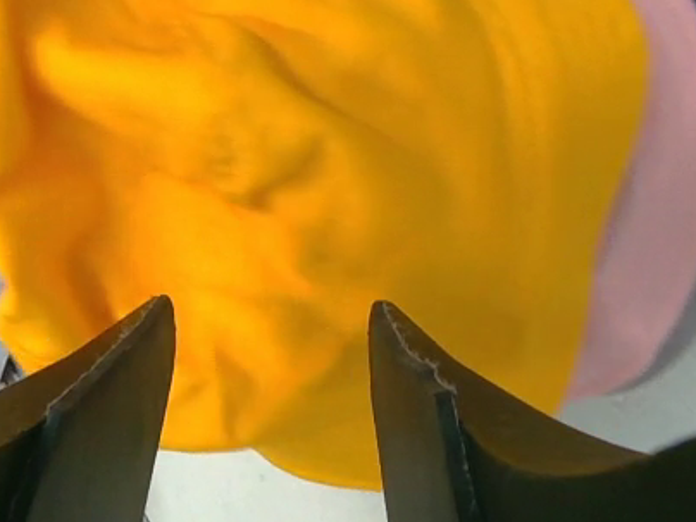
To pan the camera from the yellow-orange hat at <261, 88> toward the pink hat at <655, 243>, which way should it turn, right or left? Answer in JSON.

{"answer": "right"}

After rotating the image 360 degrees, does the pink hat at <655, 243> appear to the left of the yellow-orange hat at <261, 88>? Answer in JSON.

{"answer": "no"}

If the image were displayed upside down on a monitor, which of the pink hat at <655, 243> or the yellow-orange hat at <261, 88> would a viewer see further down the screen? Answer in JSON.

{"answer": "the yellow-orange hat"}

